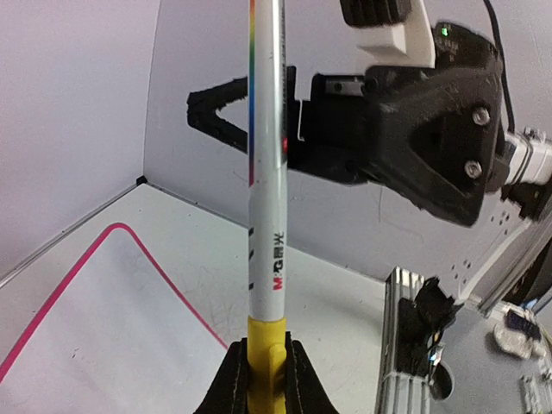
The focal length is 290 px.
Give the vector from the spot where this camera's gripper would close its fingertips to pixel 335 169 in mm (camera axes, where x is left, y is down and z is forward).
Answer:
(-38, -70, 69)

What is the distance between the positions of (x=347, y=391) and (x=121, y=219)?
1.989 ft

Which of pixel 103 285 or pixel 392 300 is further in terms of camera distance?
pixel 392 300

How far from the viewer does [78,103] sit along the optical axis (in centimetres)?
49.3

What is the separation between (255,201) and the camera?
0.245 ft

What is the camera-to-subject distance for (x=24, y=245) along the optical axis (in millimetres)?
463

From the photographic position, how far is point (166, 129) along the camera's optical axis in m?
0.73

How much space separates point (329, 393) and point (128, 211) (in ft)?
1.96

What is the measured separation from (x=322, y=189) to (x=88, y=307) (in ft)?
1.77

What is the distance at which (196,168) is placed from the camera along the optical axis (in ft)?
2.47

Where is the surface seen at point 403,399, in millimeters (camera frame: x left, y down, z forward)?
(-239, 352, 403)

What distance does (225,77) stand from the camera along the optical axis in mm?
619

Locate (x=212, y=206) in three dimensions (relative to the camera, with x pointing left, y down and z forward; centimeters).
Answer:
(15.2, 1.3, 78.8)

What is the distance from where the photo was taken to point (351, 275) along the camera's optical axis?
680 mm

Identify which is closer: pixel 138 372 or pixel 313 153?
pixel 313 153

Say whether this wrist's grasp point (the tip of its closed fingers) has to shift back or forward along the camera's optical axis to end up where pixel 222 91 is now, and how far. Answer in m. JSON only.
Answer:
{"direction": "forward", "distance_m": 0.048}

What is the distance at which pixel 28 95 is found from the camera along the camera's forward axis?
372 mm

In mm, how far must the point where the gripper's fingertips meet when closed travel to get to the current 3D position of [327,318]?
508

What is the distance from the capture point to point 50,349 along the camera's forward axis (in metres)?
0.17

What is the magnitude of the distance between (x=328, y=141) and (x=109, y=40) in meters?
0.58

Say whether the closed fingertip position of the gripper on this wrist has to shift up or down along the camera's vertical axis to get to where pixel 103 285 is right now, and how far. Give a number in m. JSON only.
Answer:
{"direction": "down", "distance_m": 0.028}

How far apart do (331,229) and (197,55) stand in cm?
52.4

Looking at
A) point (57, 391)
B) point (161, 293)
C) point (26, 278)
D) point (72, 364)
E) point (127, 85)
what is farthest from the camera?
point (127, 85)

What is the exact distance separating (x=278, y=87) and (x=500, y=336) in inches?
33.45

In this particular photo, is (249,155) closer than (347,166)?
Yes

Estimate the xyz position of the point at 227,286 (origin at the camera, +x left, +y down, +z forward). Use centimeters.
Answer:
(8.2, 16.9, 56.5)

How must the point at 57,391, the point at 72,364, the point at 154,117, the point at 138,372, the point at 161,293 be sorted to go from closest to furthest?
the point at 57,391, the point at 72,364, the point at 138,372, the point at 161,293, the point at 154,117
